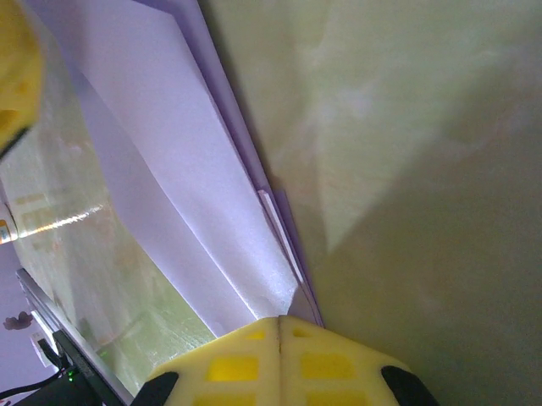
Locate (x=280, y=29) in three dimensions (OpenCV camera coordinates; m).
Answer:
(0.001, -0.035, 0.066)

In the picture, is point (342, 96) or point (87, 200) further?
point (87, 200)

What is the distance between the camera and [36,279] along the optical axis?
1.368 ft

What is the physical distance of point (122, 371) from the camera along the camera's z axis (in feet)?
0.820

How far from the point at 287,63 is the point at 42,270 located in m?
0.406

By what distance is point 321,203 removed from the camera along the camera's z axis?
0.072m

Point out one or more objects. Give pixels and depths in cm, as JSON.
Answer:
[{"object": "folded layers", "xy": [170, 153], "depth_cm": 10.8}]

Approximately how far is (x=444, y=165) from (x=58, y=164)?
21.5 centimetres

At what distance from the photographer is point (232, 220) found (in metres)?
0.095

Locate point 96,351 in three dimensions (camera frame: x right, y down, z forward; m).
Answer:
(-0.158, 0.133, 0.293)

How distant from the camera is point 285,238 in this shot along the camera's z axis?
8.1cm

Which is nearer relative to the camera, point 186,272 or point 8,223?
point 186,272

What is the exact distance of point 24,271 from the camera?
53.0cm

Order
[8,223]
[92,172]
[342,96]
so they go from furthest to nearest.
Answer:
[8,223], [92,172], [342,96]

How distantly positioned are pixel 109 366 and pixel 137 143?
0.239m

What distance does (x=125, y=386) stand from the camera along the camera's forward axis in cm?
25.8

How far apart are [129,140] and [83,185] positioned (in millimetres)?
72

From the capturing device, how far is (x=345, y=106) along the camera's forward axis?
6.1cm
